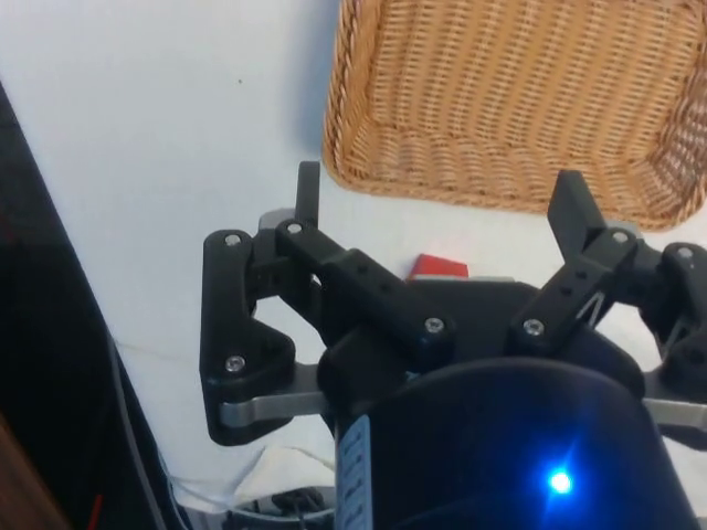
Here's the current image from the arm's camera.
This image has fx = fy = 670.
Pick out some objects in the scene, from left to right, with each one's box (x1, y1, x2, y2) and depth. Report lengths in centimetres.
1. wicker basket: [324, 0, 707, 230], 51.6 cm
2. red block: [409, 254, 468, 278], 62.4 cm

